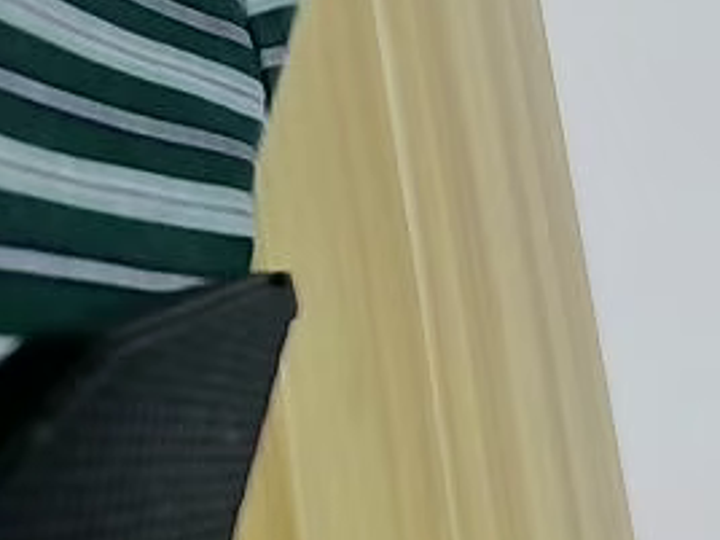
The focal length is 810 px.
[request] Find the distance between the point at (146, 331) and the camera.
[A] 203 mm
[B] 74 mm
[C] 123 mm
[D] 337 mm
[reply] B
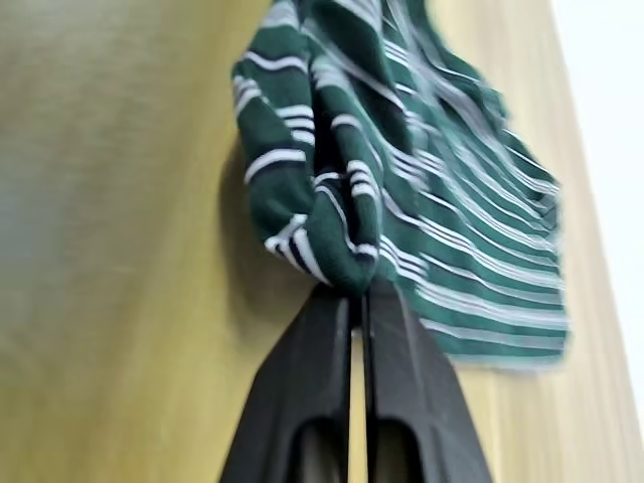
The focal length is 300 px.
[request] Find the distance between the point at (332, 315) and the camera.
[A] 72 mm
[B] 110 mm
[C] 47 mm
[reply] A
